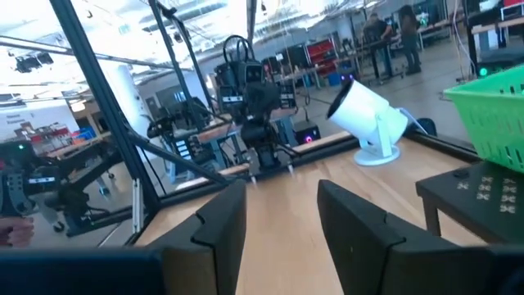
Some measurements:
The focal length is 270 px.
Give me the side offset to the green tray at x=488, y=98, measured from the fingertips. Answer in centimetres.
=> right 13.5 centimeters
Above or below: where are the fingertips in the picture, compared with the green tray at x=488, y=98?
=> below
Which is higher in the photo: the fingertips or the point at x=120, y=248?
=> the fingertips
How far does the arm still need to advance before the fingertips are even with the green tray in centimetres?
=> about 7.3 centimeters
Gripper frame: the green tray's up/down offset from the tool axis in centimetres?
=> up 2.5 centimeters
